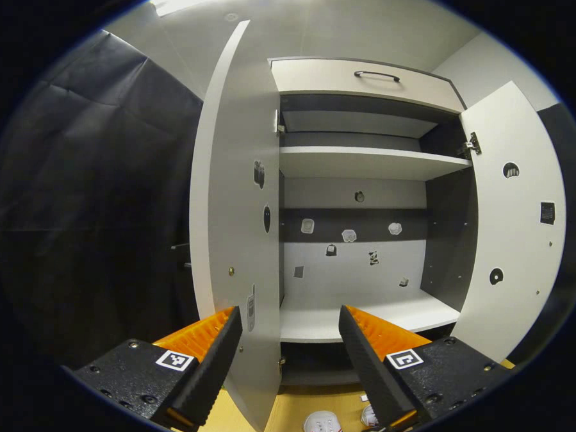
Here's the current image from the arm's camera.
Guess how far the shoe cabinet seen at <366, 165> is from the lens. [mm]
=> Approximately 460 mm.
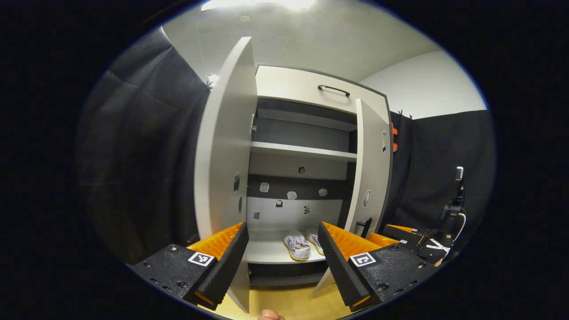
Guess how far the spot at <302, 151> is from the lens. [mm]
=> Approximately 203 mm.
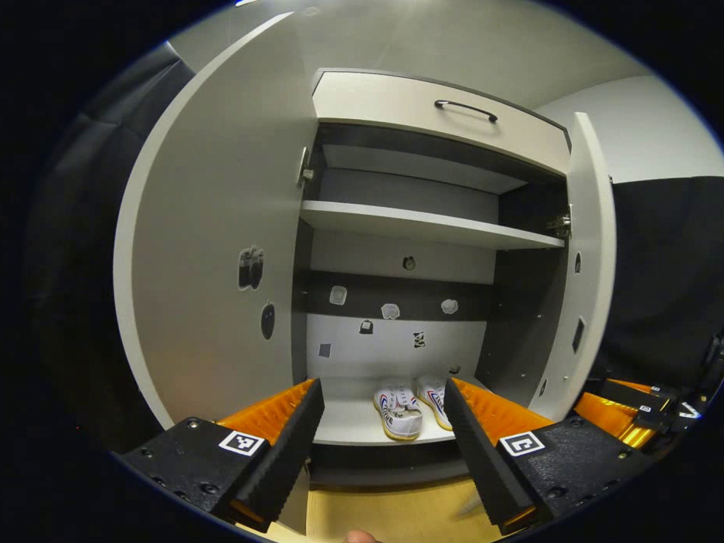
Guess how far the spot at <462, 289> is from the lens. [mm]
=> Approximately 297 mm.
